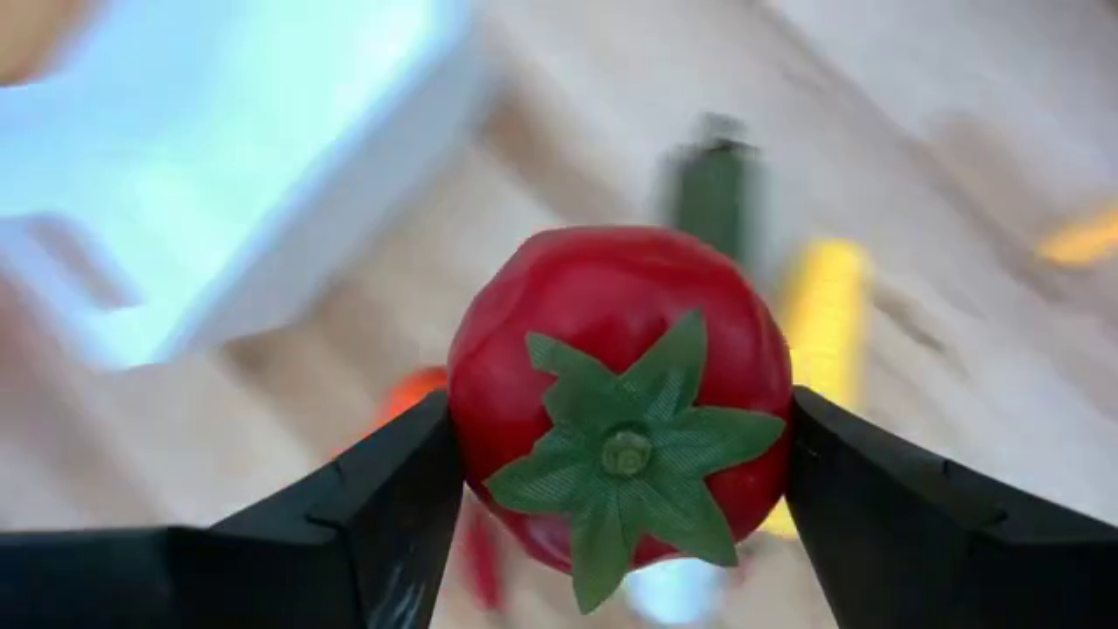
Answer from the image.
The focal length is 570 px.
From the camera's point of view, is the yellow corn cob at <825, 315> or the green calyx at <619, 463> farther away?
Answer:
The yellow corn cob
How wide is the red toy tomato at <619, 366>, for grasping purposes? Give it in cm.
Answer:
About 5.5 centimetres
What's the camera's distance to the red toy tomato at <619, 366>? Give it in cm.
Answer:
About 8.4 centimetres
